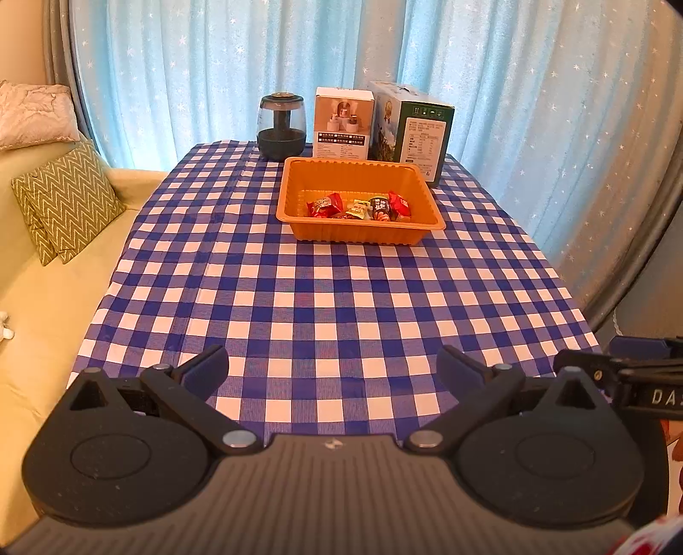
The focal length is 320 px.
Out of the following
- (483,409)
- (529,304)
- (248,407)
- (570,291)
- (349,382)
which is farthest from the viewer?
(570,291)

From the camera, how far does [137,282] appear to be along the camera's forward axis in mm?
434

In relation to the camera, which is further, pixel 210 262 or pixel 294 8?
pixel 294 8

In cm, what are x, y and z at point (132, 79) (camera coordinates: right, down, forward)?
(-81.5, -78.0, 93.2)

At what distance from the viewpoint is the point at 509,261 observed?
544mm

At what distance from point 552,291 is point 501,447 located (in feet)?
1.878

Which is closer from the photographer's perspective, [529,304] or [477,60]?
[529,304]

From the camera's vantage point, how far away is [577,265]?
1.118m

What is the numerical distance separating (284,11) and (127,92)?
0.756 meters

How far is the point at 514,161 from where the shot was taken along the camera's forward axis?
3.019 ft

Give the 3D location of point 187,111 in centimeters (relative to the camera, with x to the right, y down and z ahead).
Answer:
(-54.9, -59.9, 100.5)

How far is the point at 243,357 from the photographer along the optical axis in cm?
36.8

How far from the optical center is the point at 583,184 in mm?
902

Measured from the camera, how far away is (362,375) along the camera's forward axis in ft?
1.191

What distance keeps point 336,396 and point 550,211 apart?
1.101m

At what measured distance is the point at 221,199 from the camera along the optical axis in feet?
2.020

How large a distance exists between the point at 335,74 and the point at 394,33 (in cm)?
28.1

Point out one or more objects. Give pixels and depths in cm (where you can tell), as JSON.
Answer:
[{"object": "counter", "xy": [324, 299], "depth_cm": 44.8}, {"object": "green box", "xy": [421, 136], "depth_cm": 63.2}, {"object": "white box", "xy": [343, 124], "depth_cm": 68.4}, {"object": "blue-and-white checked cloth", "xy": [384, 273], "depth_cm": 49.7}, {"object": "dark glass jar", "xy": [281, 127]}, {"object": "orange tray", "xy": [295, 213]}]
